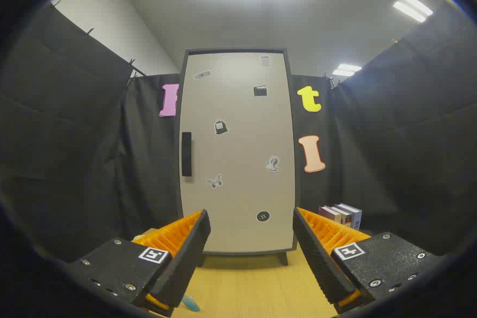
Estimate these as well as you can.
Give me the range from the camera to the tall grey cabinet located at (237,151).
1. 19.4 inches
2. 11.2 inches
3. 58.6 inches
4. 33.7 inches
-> 1
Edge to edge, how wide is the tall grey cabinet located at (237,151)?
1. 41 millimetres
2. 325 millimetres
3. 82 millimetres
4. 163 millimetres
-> 2
